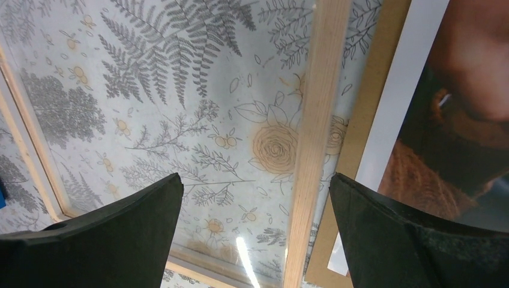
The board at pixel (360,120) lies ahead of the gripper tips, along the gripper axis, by 3.5 centimetres.
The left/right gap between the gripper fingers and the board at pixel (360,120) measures 6.6 centimetres to the right.
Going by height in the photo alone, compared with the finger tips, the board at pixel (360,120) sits higher.
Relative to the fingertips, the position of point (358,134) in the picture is higher.
